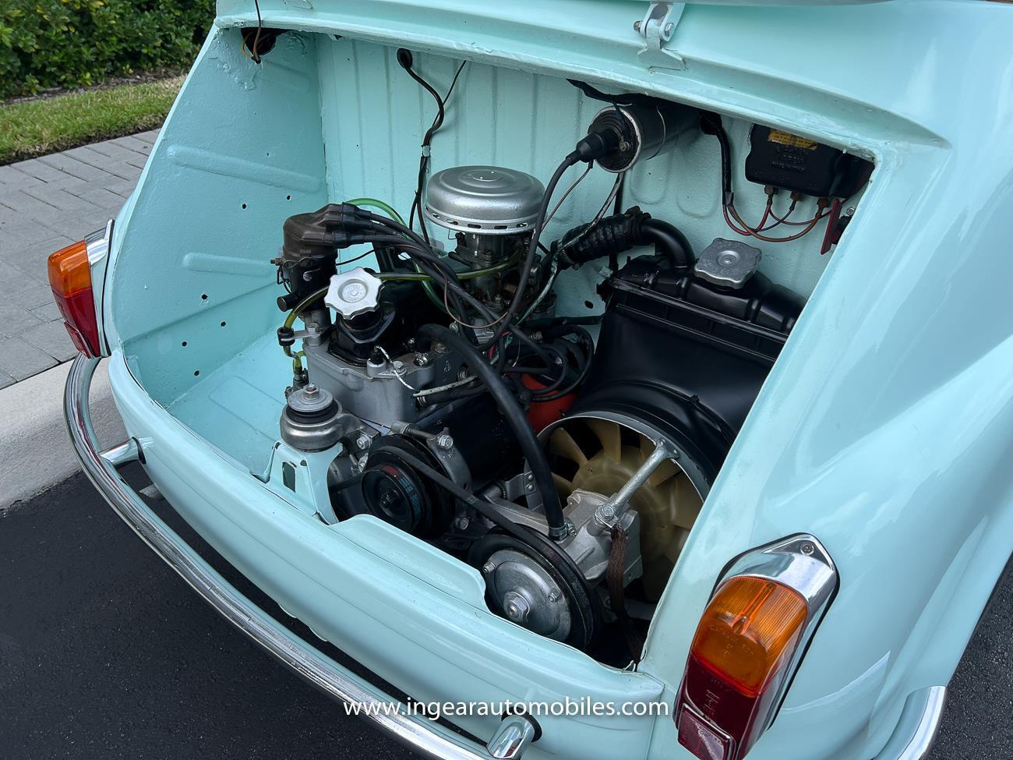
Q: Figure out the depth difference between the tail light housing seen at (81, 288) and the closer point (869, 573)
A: 50 cm
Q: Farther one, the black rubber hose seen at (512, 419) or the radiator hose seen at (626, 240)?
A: the radiator hose
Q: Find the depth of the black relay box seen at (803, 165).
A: 135 cm
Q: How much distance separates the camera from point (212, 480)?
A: 142 cm
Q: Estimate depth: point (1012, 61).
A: 114 cm
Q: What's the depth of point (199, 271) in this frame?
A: 180 cm
